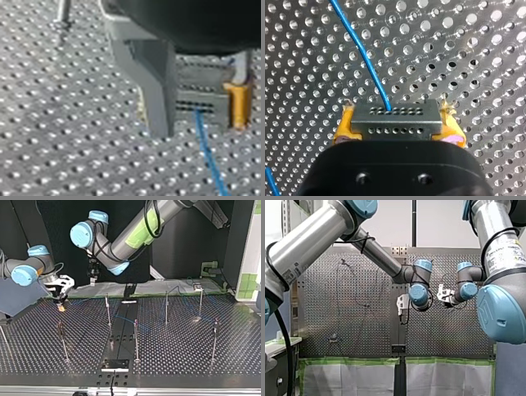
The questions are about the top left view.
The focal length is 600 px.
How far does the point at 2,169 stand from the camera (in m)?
0.46

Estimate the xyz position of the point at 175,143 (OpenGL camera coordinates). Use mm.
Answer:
(37, -39, -509)

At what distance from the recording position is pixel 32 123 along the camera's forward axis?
0.50 metres

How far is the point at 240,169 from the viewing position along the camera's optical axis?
49.5cm

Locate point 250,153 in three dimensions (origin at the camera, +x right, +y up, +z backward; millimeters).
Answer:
(103, -49, -515)

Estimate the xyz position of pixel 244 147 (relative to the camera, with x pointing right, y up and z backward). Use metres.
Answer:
(0.099, -0.044, -0.520)

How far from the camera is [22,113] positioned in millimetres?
511

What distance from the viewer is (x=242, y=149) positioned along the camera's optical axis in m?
0.52

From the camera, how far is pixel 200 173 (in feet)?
1.59

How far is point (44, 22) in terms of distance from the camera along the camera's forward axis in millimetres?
634

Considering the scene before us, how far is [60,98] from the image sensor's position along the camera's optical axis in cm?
53.6

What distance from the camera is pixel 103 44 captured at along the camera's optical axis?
2.038 feet
